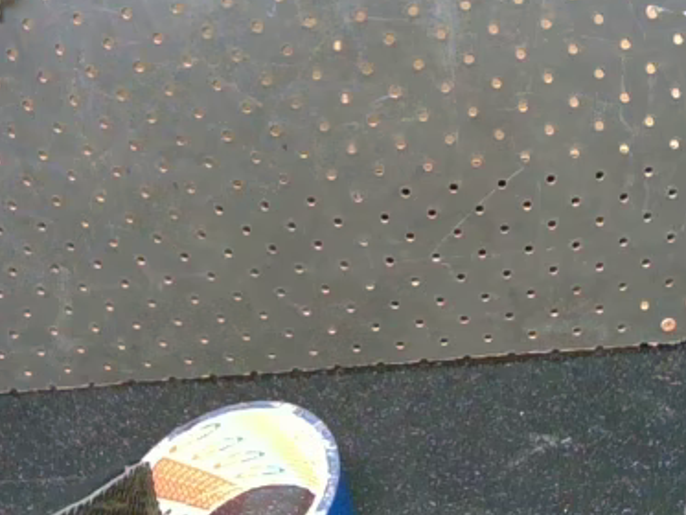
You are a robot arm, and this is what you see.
[request] From the camera, how far is pixel (x=214, y=52)?
[reply] Maybe 315 millimetres.
[request] How far does the camera sit from pixel (x=197, y=144)?
[reply] Roughly 333 millimetres from the viewpoint.
[request] Which one is more distant from the lens: pixel (x=512, y=74) or pixel (x=451, y=298)?
[reply] pixel (x=451, y=298)
[request] Can you estimate how far pixel (x=611, y=212) is from pixel (x=214, y=52)?
[reply] Approximately 220 millimetres.
[request] For pixel (x=76, y=359) and pixel (x=184, y=137), whose distance to the camera is larger?
[reply] I think pixel (x=76, y=359).
[request] How far off is pixel (x=611, y=212) from whoever took this picture?
[reply] 305 millimetres.
